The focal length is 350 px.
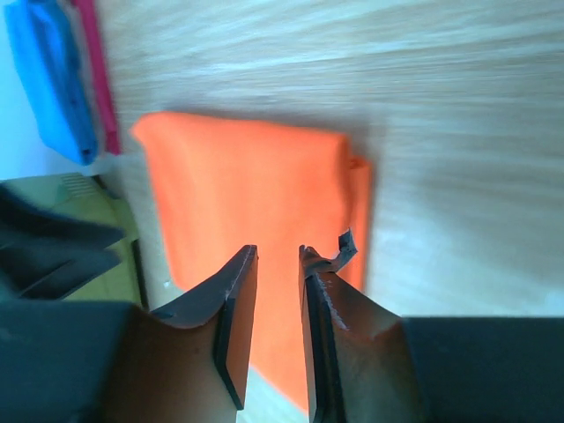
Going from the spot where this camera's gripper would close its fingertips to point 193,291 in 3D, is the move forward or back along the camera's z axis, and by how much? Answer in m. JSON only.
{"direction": "back", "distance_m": 0.058}

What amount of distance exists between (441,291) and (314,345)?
0.09 metres

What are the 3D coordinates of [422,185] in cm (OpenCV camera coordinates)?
(6.2, -1.1, 15.4)

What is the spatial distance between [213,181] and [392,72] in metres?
0.14

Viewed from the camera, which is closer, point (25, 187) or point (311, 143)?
point (311, 143)

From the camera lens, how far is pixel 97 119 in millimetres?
445

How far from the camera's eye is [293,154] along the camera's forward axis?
7.16 inches

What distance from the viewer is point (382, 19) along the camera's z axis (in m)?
0.15

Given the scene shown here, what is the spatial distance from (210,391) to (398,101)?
136 millimetres

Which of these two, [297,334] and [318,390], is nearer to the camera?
[318,390]

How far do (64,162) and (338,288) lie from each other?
764 millimetres

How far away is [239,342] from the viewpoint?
0.312 ft

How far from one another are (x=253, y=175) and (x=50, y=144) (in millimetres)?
432

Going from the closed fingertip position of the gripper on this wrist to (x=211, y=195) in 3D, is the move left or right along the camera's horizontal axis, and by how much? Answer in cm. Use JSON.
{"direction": "left", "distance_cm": 5.0}

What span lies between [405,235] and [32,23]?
0.45m

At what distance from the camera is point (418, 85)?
0.471 feet

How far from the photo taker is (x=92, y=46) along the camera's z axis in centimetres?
41.8

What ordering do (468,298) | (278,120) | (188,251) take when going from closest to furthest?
1. (468,298)
2. (278,120)
3. (188,251)

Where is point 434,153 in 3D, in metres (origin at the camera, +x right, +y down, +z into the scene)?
(0.064, -0.024, 0.146)

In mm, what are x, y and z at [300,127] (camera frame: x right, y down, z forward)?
(9, -45, 184)

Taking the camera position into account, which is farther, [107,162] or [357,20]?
[107,162]

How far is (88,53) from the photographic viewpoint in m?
0.42

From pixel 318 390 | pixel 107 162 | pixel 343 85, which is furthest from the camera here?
pixel 107 162

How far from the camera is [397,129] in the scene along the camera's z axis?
6.13 inches

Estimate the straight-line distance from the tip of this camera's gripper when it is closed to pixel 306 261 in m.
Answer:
0.03

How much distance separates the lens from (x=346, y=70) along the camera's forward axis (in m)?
0.17

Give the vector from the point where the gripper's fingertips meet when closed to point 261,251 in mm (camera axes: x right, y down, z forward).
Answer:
(-12, 9, 79)
